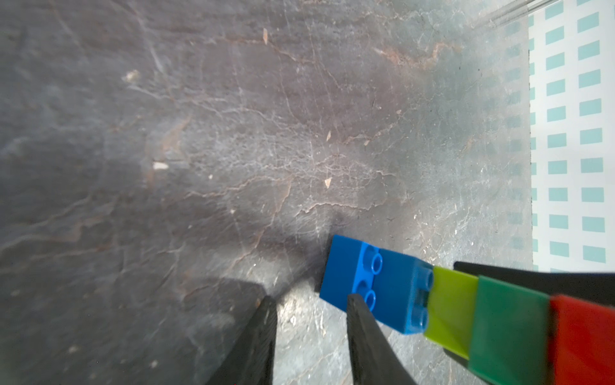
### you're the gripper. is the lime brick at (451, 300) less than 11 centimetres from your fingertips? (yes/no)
Yes

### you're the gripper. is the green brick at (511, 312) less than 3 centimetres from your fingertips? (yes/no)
No

